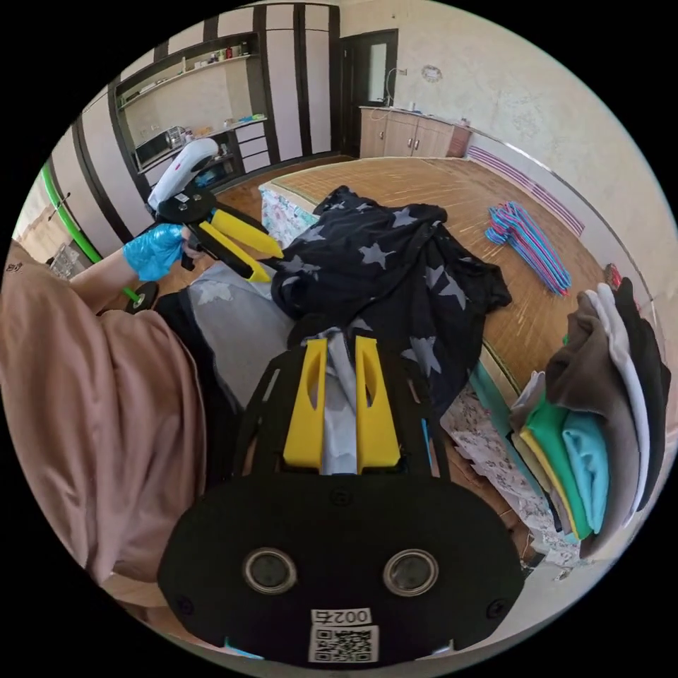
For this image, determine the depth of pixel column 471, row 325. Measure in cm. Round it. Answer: roughly 49 cm
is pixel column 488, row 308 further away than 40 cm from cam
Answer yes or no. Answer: yes
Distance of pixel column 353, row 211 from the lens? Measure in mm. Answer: roughly 743 mm
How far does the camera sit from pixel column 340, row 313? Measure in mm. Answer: roughly 486 mm
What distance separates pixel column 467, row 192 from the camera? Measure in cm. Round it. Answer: roughly 107 cm
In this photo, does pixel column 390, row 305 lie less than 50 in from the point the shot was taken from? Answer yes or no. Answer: yes
